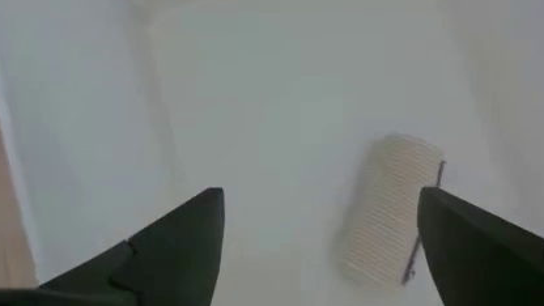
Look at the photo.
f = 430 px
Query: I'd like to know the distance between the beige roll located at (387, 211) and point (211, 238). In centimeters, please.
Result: 23.7cm
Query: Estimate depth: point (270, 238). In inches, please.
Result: 13.4in
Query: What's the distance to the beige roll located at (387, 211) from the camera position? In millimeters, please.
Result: 307mm
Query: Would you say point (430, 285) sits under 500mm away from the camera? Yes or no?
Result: Yes
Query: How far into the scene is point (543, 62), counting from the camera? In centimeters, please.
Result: 35.8cm
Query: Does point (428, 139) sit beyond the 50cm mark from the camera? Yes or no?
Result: No
